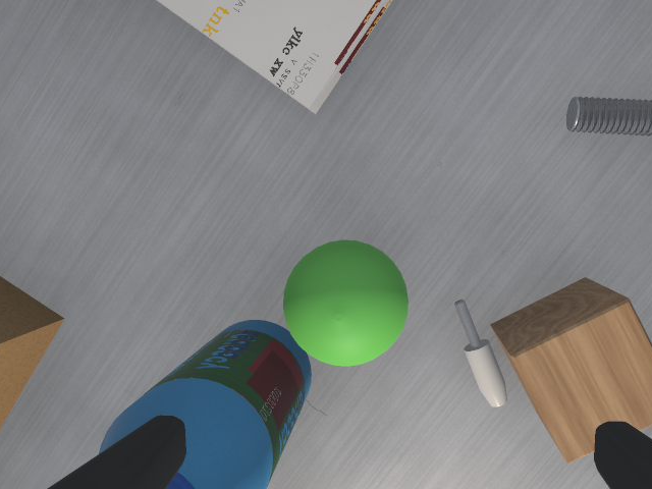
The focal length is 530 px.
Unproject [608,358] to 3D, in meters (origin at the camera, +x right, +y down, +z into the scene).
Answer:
(0.086, 0.034, 0.155)

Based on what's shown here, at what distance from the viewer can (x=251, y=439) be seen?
0.135 metres

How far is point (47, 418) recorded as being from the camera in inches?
8.92

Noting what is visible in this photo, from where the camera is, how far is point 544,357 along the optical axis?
0.516ft

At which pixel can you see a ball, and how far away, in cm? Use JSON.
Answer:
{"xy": [345, 303], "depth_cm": 16.1}

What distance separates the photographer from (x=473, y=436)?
0.203m

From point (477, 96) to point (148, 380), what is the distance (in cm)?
16.9

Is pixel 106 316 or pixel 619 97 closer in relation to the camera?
pixel 619 97

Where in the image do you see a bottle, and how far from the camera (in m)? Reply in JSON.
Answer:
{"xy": [229, 405], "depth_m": 0.138}

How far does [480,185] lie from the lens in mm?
192

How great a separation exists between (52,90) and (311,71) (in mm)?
104

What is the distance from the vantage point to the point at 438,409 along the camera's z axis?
0.204 m

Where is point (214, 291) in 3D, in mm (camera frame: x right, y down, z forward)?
(-43, 19, 211)

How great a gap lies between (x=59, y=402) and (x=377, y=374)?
0.131 m

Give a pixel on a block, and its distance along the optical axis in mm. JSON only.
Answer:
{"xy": [586, 365], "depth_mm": 156}

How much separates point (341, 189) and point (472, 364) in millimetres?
81

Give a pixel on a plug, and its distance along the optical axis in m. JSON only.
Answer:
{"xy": [482, 361], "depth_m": 0.189}

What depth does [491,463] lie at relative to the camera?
0.203 meters

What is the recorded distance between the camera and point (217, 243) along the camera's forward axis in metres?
0.209
